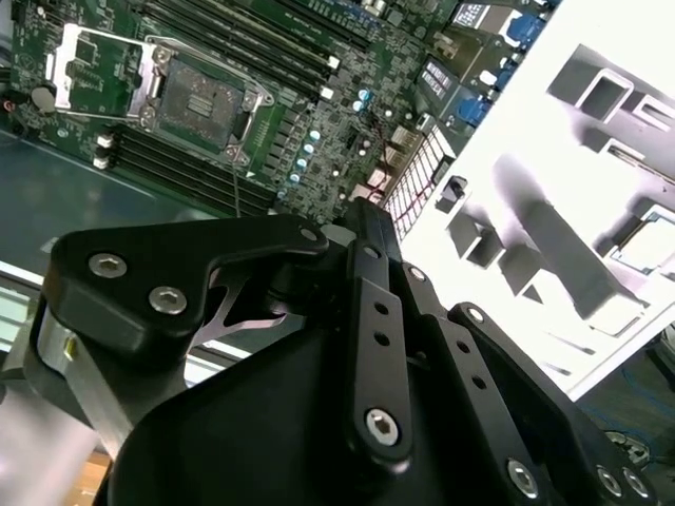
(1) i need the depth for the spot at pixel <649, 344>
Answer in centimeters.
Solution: Its depth is about 111.6 centimeters.
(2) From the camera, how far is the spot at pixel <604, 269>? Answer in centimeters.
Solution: It's roughly 28.9 centimeters from the lens.
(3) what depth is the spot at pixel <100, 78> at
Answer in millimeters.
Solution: It's 324 millimeters away.
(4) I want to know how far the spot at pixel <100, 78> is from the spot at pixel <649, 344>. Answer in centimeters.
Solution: roughly 135.8 centimeters
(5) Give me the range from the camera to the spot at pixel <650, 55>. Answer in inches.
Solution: About 12.3 inches from the camera.
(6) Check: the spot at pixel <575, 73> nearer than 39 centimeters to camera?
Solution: yep
